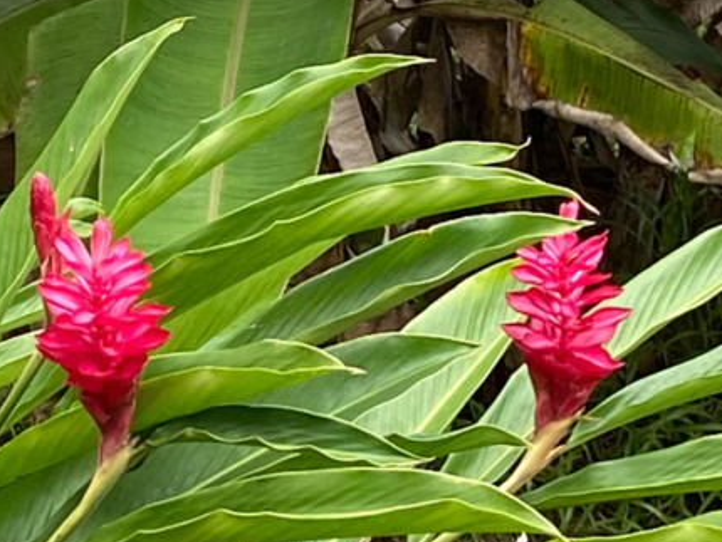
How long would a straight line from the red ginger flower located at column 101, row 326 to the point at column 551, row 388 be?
0.33 m
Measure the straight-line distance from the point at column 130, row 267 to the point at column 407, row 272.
0.23 m
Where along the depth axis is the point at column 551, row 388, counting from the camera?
1.53 m
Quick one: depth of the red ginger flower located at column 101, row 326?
1.37 m
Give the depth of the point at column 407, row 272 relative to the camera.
1.54 m
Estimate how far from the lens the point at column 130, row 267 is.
1.38 m
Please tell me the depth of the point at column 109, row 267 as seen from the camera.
1.38 m
